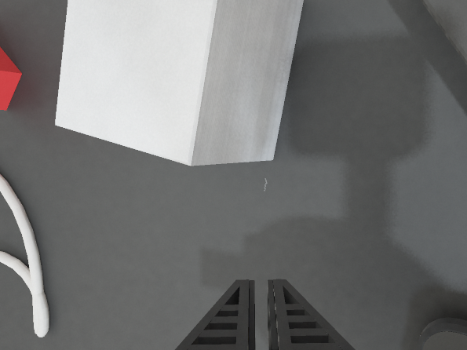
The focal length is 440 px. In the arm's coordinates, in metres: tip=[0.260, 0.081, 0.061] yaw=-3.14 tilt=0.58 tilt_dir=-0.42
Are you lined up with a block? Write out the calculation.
Block: at (179, 67)
Where the gripper would land: (324, 262)
Offset right in the image ~ -0.023 m
Offset up in the image ~ 0.066 m
Image right, in the arm's axes = (cos(yaw), sin(yaw)) = (cos(-3.14), sin(-3.14)) = (-1.000, -0.002)
Image up, in the arm's axes = (-sin(yaw), cos(yaw)) = (0.002, -1.000)
Move = offset right * image right + offset up * image up = -0.023 * (-1.000, -0.002) + 0.066 * (0.002, -1.000) = (0.023, -0.066) m
Goal = tip + move = (0.260, 0.081) + (0.023, -0.066) = (0.283, 0.015) m
Length of the move = sqrt(0.023**2 + (-0.066)**2) = 0.070 m
Lined up (within 0.02 m)? 0.070 >= 0.02, so no
